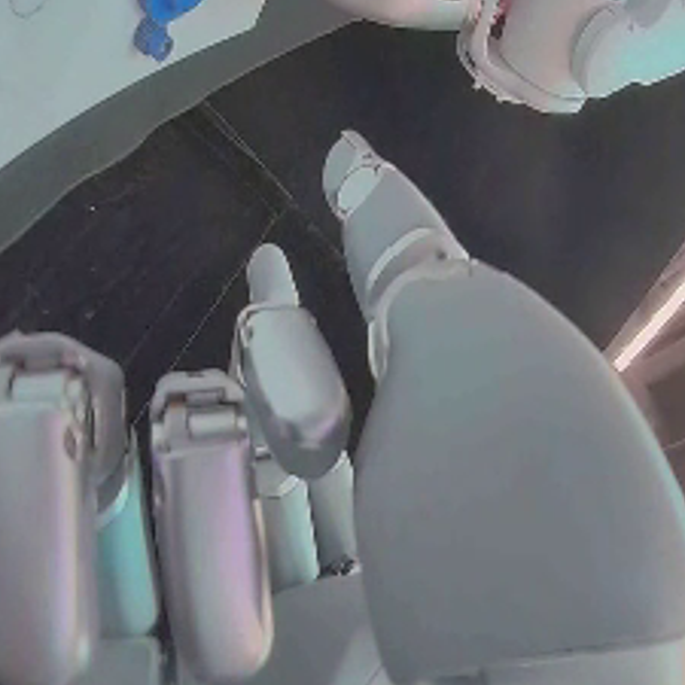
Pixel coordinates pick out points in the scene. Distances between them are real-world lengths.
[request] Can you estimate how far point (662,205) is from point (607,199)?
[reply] 20.9 cm.
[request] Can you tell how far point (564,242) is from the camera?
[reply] 102.6 cm.
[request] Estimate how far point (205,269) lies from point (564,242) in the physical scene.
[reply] 94.3 cm.
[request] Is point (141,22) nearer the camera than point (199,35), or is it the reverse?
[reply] Point (141,22).
